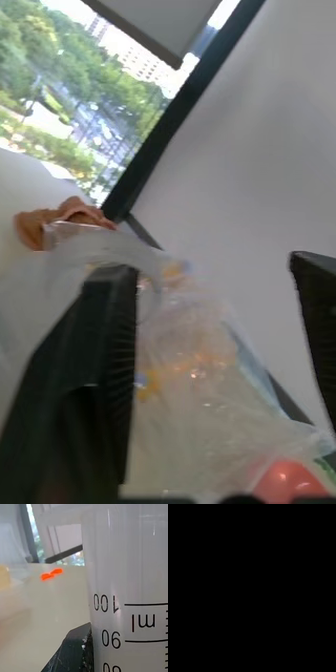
<question>How far is the syringe at column 143, row 651 from where the picture was taken? Measure in inches.</question>
<answer>~3 inches</answer>
<question>please estimate depth for the spot at column 121, row 521
Measure in inches.</question>
<answer>~3 inches</answer>
<question>Estimate the distance from the camera to the spot at column 47, row 514. Measure in inches.</question>
<answer>~3 inches</answer>
<question>please estimate depth for the spot at column 162, row 601
Measure in inches.</question>
<answer>~3 inches</answer>
<question>Say whether the spot at column 98, row 528 is located less than 5.6 inches from the camera that shot this.</question>
<answer>Yes</answer>
<question>distance from camera to the spot at column 149, row 585? Measure in inches.</question>
<answer>~3 inches</answer>
<question>From where this photo was taken, how far away is the spot at column 164, row 644? Measure in inches.</question>
<answer>~3 inches</answer>
<question>What's the distance from my viewpoint to the spot at column 110, row 538? Measure in inches.</question>
<answer>~3 inches</answer>
